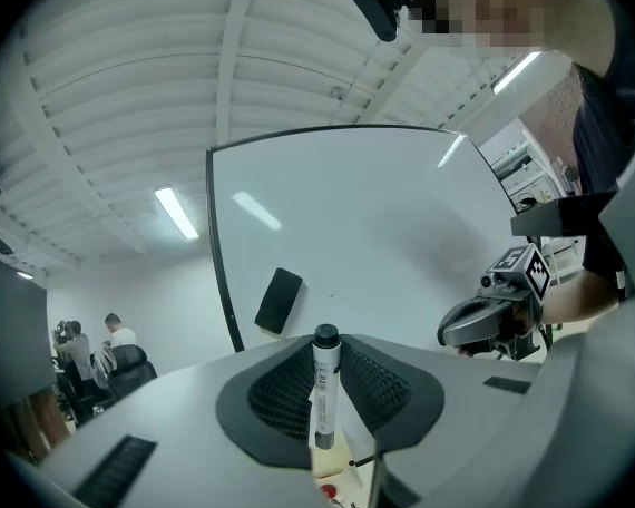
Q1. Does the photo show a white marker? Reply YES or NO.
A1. YES.

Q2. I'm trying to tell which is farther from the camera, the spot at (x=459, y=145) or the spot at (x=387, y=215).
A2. The spot at (x=459, y=145).

